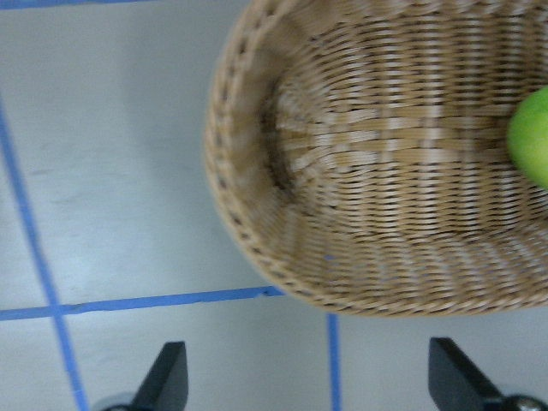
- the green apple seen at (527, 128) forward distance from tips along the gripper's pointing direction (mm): 122
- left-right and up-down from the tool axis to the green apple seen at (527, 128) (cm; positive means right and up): 16, 10
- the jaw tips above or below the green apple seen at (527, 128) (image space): below
